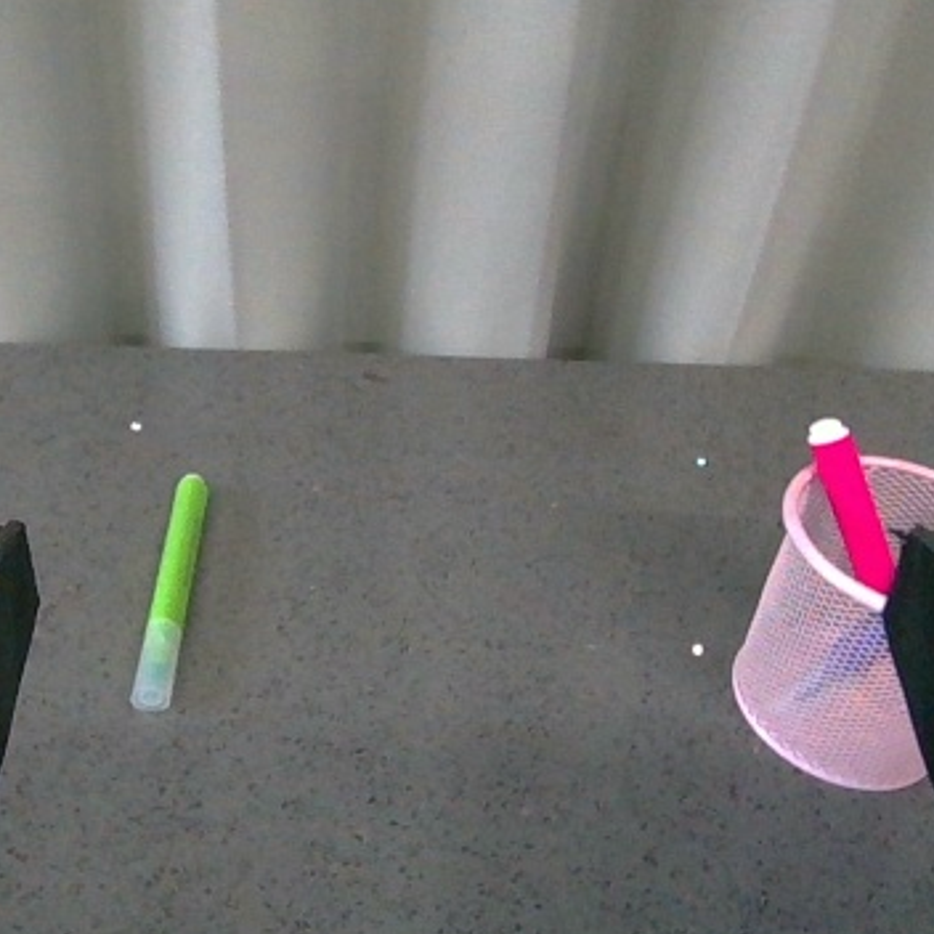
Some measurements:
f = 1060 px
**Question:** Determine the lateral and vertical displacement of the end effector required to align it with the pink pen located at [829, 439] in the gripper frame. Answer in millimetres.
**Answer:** right by 152 mm / down by 136 mm

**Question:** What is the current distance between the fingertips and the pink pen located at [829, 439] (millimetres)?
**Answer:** about 297 mm

